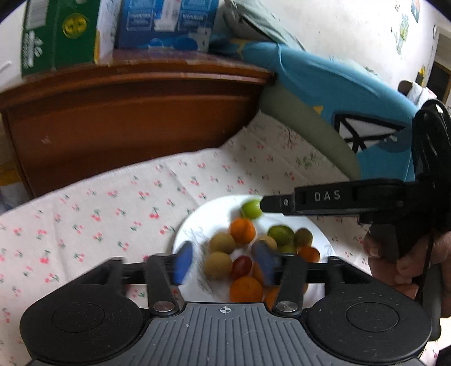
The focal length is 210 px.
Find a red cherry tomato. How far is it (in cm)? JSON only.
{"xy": [241, 266], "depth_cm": 20.6}
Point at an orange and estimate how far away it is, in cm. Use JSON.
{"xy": [246, 288], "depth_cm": 18.1}
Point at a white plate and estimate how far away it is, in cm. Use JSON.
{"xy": [213, 216], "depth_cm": 26.6}
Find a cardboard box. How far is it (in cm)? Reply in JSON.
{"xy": [179, 24], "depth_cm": 37.1}
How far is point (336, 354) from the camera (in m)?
0.034
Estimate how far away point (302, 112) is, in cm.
32.2
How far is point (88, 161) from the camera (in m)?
0.287
